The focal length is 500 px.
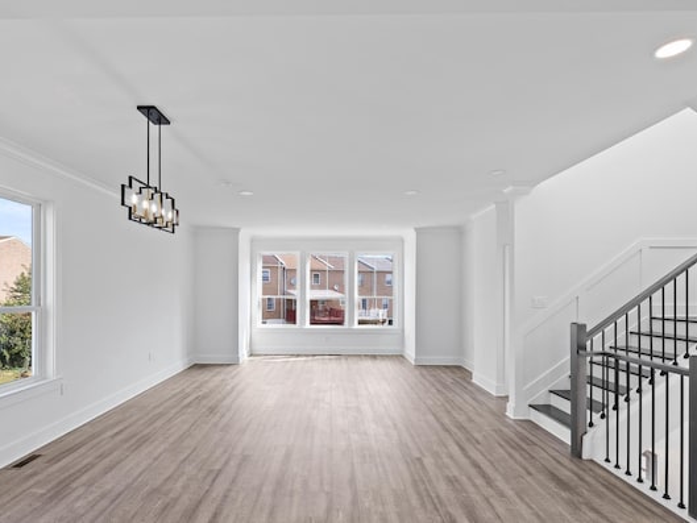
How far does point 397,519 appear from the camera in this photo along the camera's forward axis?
10.2 ft

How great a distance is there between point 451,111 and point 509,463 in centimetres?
282

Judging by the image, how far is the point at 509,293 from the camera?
5.73 meters

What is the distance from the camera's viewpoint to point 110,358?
5.74 m

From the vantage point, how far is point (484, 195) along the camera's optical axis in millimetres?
6136

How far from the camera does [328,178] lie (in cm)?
511

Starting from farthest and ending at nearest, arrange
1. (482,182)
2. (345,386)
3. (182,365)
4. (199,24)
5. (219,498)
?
(182,365), (345,386), (482,182), (219,498), (199,24)

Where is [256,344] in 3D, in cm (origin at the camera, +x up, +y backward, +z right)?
(-175, -1050, -195)

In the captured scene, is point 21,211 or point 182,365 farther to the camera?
point 182,365

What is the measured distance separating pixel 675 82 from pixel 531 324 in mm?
3190

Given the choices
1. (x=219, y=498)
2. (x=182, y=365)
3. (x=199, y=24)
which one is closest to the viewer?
(x=199, y=24)

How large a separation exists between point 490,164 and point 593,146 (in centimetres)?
86

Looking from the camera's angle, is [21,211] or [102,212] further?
[102,212]

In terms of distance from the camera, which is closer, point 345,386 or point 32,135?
point 32,135

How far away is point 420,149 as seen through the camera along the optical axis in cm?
407

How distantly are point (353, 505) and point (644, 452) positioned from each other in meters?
3.58

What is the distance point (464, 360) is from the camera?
29.9 ft

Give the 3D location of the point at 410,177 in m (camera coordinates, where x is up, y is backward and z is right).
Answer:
(0.85, -5.09, 0.62)

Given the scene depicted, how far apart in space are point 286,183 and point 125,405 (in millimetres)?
3339

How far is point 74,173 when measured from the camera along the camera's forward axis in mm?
4843

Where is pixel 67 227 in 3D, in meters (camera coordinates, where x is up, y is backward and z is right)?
(0.34, -4.86, -2.78)

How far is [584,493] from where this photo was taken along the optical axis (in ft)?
11.6

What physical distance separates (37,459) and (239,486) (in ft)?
6.03
